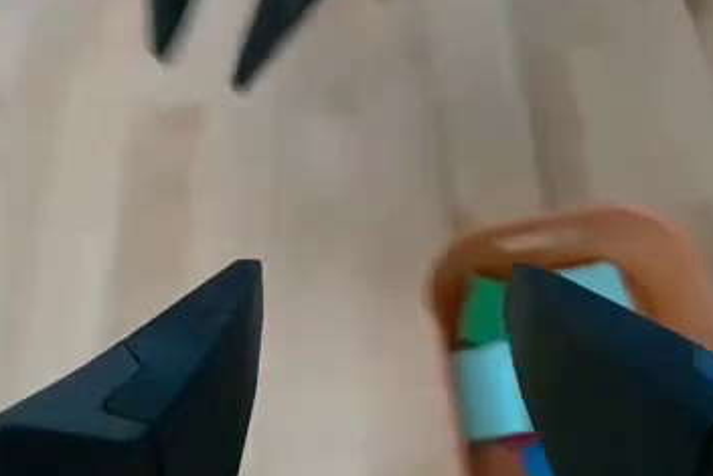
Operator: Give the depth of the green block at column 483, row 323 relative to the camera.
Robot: From the viewpoint of this photo, the green block at column 483, row 323 is 0.285 metres away.
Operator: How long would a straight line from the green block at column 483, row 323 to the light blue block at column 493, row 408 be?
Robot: The straight-line distance between the green block at column 483, row 323 and the light blue block at column 493, row 408 is 0.036 metres.
